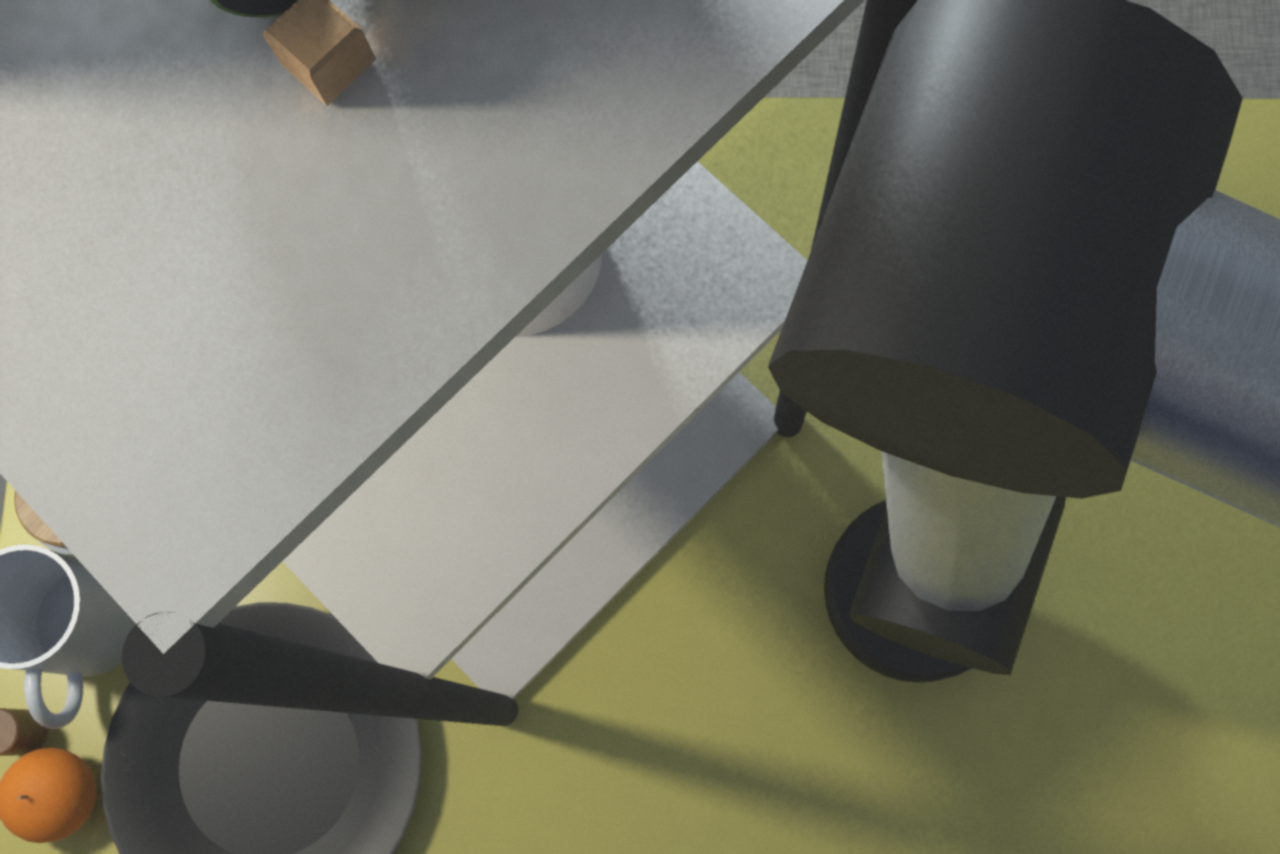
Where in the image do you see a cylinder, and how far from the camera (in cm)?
[20,732], 91.7 cm

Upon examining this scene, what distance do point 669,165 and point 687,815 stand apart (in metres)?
0.646

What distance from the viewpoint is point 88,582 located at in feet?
2.932

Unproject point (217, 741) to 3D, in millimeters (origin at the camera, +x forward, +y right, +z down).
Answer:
(947, -289, 215)

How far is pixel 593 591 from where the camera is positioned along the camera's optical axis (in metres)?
0.950

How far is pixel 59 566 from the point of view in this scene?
0.952 metres

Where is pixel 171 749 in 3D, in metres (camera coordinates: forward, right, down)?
(0.945, -0.320, 0.220)

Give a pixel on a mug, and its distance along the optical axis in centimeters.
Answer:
(46, 620), 97.1 centimeters

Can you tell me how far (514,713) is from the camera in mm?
929

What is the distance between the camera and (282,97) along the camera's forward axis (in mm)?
382

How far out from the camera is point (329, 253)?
0.371 m

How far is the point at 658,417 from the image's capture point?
0.666 metres

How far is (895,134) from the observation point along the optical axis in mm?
347

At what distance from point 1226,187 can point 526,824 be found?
675mm

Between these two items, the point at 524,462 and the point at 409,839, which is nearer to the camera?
the point at 524,462

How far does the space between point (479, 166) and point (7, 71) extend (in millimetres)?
137

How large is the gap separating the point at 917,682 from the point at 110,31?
0.699m

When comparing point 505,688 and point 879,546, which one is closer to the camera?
point 879,546
